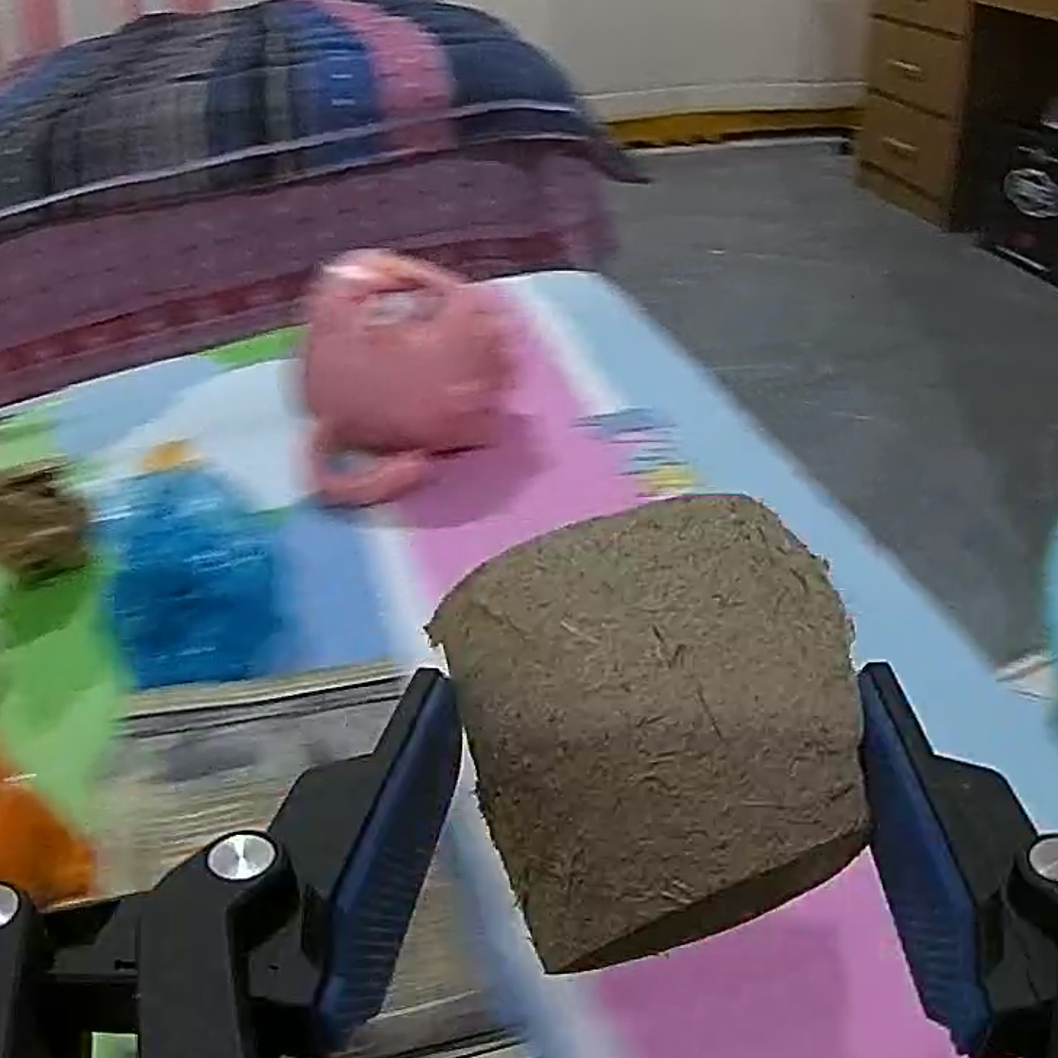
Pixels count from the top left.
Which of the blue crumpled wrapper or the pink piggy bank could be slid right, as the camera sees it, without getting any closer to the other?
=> the pink piggy bank
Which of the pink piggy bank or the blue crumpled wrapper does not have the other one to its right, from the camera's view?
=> the pink piggy bank
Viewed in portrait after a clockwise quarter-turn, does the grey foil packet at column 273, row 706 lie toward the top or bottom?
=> top
